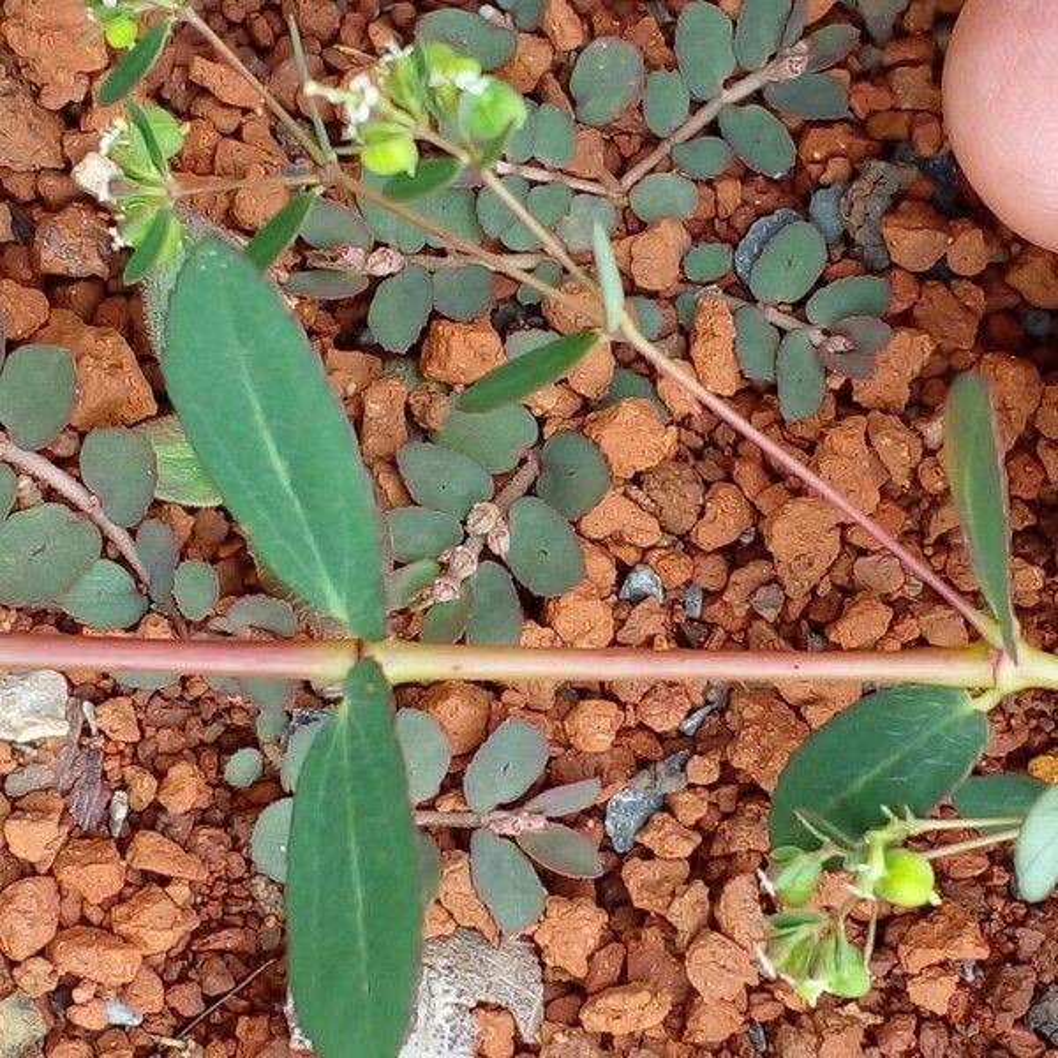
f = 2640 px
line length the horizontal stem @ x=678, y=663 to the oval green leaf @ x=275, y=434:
15 millimeters
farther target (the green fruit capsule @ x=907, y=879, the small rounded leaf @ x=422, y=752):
the small rounded leaf
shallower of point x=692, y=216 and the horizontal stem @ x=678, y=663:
the horizontal stem @ x=678, y=663
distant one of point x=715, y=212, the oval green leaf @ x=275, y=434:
point x=715, y=212
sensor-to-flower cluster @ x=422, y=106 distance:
82 millimeters
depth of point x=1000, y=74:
101 millimeters
